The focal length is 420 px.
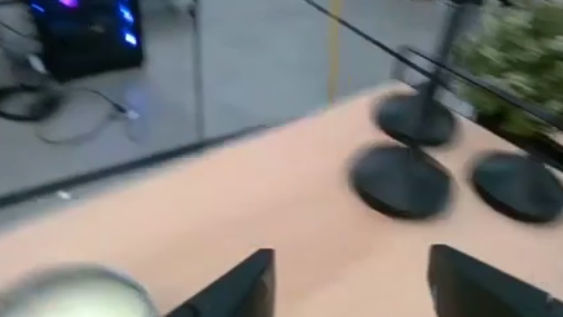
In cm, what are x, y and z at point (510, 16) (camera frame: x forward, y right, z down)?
(45.1, 25.1, -15.6)

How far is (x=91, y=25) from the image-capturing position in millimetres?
2145

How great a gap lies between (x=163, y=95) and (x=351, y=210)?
81.13 inches

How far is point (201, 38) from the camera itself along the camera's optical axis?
2752 mm

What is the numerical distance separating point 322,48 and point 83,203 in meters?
2.786

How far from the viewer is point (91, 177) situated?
165.6cm

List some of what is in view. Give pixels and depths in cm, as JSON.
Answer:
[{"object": "holders", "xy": [401, 184], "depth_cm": 24.6}]

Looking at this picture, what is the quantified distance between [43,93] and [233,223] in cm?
214.5

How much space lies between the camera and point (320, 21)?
3274mm

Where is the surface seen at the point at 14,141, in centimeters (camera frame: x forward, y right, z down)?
(177.6, -107.8, -6.4)

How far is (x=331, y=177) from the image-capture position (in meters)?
0.263

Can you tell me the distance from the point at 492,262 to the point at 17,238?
242mm

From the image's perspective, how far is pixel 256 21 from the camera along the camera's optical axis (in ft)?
10.186

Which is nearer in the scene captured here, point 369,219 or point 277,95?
point 369,219

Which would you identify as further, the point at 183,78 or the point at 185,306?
the point at 183,78

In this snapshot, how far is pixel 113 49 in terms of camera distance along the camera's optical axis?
225.8 centimetres

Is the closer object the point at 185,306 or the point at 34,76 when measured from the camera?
the point at 185,306

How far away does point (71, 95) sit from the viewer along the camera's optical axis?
6.844ft
